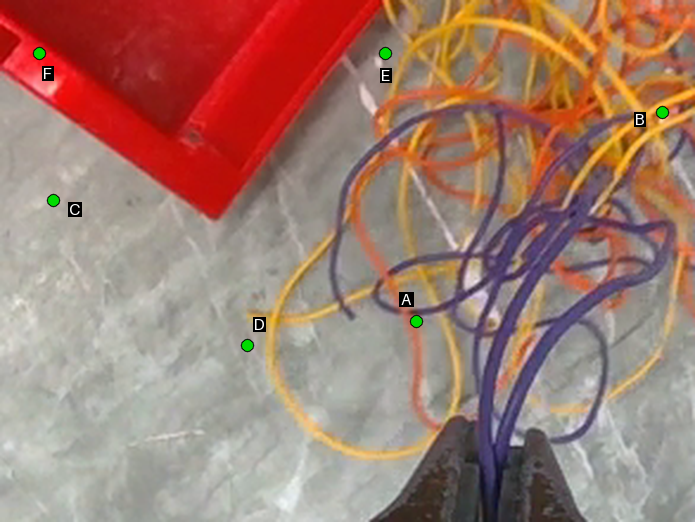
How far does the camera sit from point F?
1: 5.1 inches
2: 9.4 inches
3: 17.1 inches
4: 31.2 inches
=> 2: 9.4 inches
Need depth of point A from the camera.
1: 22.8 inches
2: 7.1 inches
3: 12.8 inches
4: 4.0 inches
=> 3: 12.8 inches
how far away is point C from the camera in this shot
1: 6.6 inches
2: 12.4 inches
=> 2: 12.4 inches
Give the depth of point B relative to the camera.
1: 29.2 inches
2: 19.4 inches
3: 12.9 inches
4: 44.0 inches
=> 3: 12.9 inches
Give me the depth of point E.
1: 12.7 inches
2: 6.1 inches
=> 1: 12.7 inches
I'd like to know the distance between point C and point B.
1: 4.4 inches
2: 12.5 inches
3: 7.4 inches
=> 3: 7.4 inches
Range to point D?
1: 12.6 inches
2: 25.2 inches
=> 1: 12.6 inches
